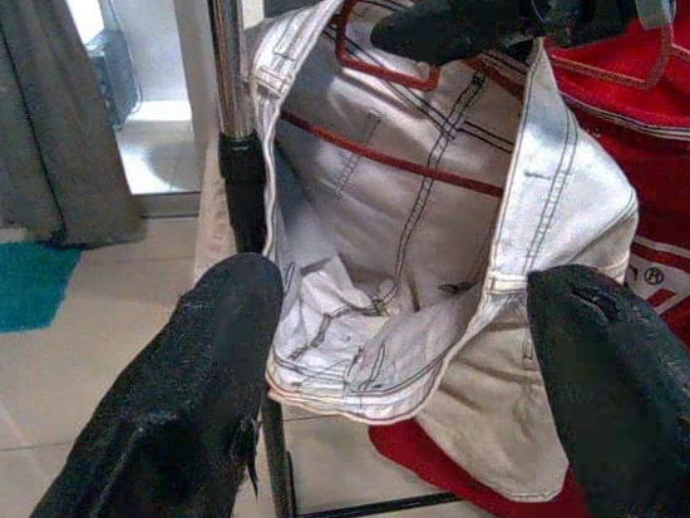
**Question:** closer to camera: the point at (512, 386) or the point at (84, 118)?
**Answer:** The point at (512, 386)

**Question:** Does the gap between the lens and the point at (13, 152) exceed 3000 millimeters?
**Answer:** No

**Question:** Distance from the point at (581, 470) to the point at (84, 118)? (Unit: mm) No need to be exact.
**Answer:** 1244 millimeters

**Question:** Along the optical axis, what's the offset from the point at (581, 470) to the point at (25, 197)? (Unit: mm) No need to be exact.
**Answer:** 1088 millimeters

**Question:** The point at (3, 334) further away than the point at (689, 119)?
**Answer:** Yes

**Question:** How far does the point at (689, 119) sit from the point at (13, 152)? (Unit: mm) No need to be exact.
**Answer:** 1229 millimeters

